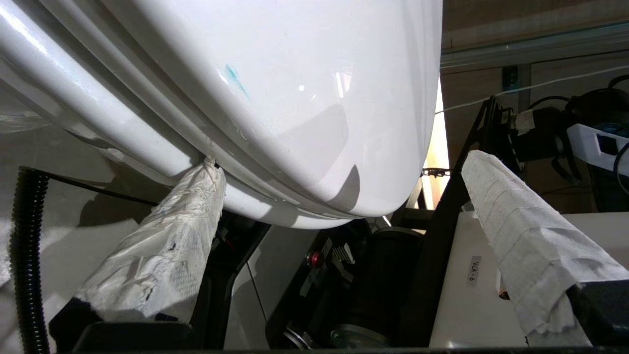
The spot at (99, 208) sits 46 cm from the camera.
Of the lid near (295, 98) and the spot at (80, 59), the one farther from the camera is the lid near (295, 98).
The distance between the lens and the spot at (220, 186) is 12 cm.
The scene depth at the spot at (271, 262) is 41 cm.
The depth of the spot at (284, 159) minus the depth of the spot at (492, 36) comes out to -84 cm.
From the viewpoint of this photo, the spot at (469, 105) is 108 cm away.
